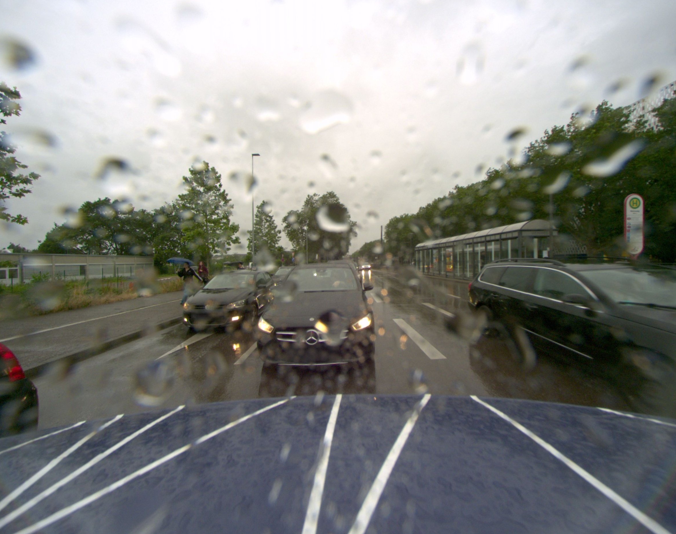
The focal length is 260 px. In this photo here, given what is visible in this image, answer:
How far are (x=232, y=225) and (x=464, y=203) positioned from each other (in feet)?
148

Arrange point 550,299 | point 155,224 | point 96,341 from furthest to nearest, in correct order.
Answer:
point 155,224 > point 96,341 > point 550,299

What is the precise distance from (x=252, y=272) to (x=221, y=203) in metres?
12.8

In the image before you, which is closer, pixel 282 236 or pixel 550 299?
pixel 550 299

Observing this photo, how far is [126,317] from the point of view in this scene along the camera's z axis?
8.05 metres

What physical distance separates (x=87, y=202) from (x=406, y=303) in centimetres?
7397

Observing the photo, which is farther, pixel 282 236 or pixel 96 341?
pixel 282 236

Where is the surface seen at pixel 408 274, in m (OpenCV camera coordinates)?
(7.80, 0.82, 28.84)

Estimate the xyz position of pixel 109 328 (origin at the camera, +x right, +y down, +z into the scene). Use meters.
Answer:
(-5.83, 1.58, 6.75)

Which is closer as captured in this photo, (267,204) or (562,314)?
(562,314)

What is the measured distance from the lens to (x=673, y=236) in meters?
37.6

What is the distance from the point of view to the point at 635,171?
1015 inches

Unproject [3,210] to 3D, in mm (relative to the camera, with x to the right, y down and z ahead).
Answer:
(-9826, -1652, 7746)

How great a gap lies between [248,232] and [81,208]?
50967mm

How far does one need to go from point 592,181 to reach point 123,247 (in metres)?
82.3

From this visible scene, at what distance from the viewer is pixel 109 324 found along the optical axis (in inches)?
286

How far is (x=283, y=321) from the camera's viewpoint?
12.3 ft

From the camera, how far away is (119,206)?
5749cm

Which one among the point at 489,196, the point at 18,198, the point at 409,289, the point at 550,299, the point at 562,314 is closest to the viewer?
the point at 562,314

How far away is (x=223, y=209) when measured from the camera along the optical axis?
19513mm

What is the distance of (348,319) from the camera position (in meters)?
3.68

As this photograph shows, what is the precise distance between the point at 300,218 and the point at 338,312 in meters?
59.5

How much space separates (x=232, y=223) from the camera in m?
20.3
